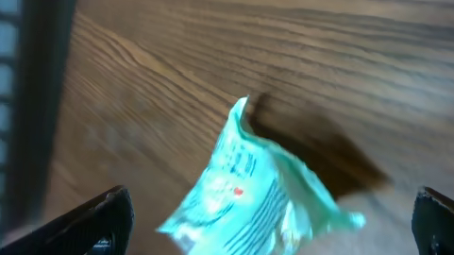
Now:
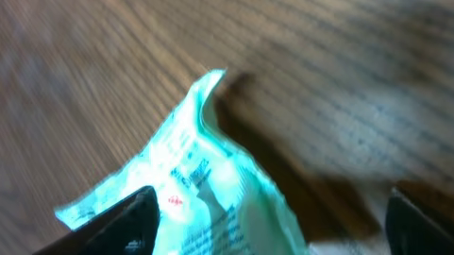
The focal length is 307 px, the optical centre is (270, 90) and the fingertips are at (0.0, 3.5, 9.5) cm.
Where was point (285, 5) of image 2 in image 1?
[277, 40]
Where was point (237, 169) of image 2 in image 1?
[271, 155]
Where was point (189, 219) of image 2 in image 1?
[249, 202]
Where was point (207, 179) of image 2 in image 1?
[255, 168]
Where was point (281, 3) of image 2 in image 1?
[275, 39]
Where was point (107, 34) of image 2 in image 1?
[161, 92]
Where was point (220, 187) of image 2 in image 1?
[263, 171]
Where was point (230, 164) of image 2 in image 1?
[266, 152]
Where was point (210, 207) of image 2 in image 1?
[260, 188]
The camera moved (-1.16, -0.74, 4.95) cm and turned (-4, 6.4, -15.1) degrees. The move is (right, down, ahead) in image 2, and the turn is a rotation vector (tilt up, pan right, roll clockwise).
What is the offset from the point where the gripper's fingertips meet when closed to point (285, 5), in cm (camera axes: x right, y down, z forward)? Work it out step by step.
In image 1: (277, 40)
Lens distortion: small
Corrected for the turn = (277, 40) rotated by (4, -6.4, 15.1) degrees = (259, 17)
Shift in x = 259 - 285 = -26 px
Pixels from centre = 259 - 270 = -11 px
Depth = (focal length * move right - pixels from centre * move ahead) / shift = (307 * (-1.16) - (-11) * 4.95) / (-26) = (-356.12 - (-54.45)) / (-26) = -301.67 / (-26) = 11.6 cm
Right of the camera = (x - centre x) * depth / focal length = (285 - 270) * 11.6 / 307 = 0.6 cm
Down from the camera = (y - centre y) * depth / focal length = (5 - 90) * 11.6 / 307 = -3.2 cm
Offset = (right, down, depth) - fingertips = (0.6, -3.2, 11.6) - (0.0, 3.5, 9.5) = (0.6, -6.7, 2.1) cm
Would the fingertips close on that exact spot? no
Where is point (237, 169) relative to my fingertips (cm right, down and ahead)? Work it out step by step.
In image 1: (271, 155)
Lens distortion: small
Corrected for the turn = (271, 155) rotated by (4, -6.4, 15.1) degrees = (223, 127)
Shift in y = 127 - 169 = -42 px
Pixels from centre = 127 - 90 = 37 px
Depth = (focal length * move down - pixels from centre * move ahead) / shift = (307 * (-0.74) - 37 * 4.95) / (-42) = (-227.18 - 183.15) / (-42) = -410.33 / (-42) = 9.8 cm
Right of the camera = (x - centre x) * depth / focal length = (237 - 270) * 9.8 / 307 = -1.1 cm
Down from the camera = (y - centre y) * depth / focal length = (169 - 90) * 9.8 / 307 = 2.5 cm
Offset = (right, down, depth) - fingertips = (-1.1, 2.5, 9.8) - (0.0, 3.5, 9.5) = (-1.1, -1.0, 0.3) cm
Would the fingertips close on that exact spot? maybe
